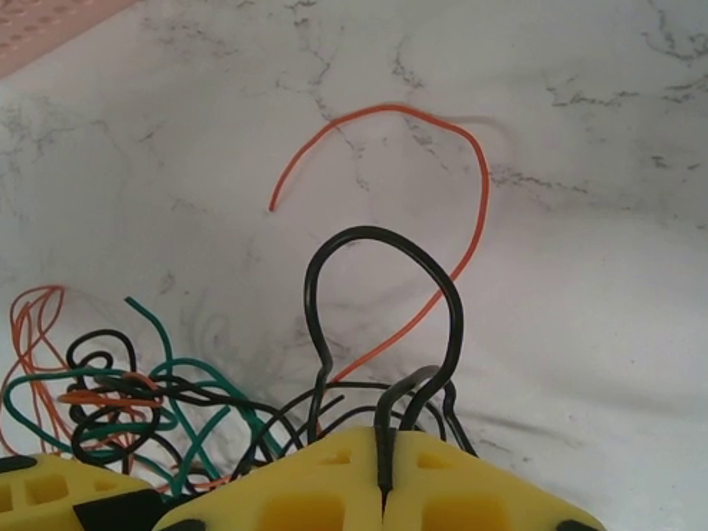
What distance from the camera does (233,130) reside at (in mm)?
237

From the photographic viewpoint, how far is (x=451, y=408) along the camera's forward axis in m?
0.181

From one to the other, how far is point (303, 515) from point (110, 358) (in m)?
0.250

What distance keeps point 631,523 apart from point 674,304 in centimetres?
6.1

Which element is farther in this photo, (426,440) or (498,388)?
(498,388)

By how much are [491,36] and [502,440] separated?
123 mm

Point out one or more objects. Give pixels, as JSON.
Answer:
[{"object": "orange wire", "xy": [485, 183]}]

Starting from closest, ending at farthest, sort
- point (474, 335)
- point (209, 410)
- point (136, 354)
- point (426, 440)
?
point (426, 440), point (474, 335), point (209, 410), point (136, 354)

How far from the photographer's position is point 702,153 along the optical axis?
0.136 meters

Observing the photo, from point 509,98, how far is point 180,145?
0.510 feet

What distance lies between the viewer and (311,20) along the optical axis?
209 millimetres

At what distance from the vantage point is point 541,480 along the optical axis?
16.6cm

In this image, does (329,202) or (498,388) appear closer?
(498,388)

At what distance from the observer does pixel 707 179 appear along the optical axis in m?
0.136

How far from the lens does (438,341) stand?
0.604 ft

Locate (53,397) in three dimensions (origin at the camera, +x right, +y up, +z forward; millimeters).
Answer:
(-173, -76, 335)

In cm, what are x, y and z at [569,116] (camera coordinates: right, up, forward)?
(6.1, 4.2, 15.5)

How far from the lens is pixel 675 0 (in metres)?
0.138
